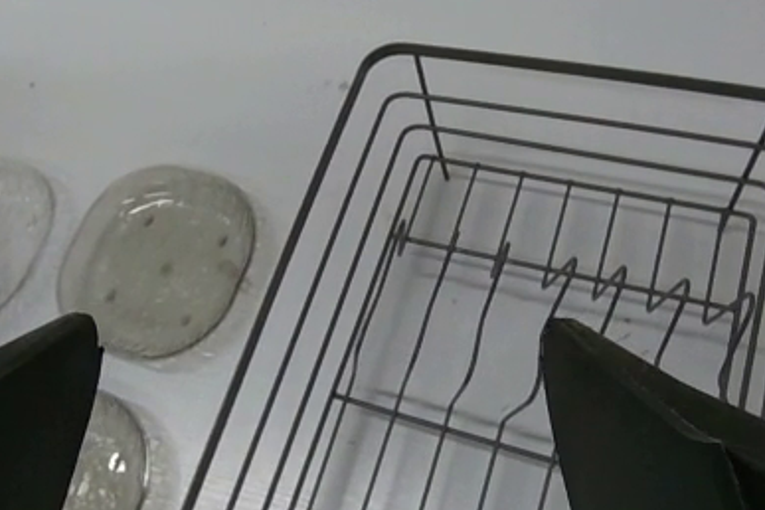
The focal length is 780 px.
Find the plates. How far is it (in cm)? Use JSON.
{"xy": [159, 259], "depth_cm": 56.3}
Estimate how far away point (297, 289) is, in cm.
52.5
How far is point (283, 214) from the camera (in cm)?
55.5
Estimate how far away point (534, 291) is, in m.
0.481
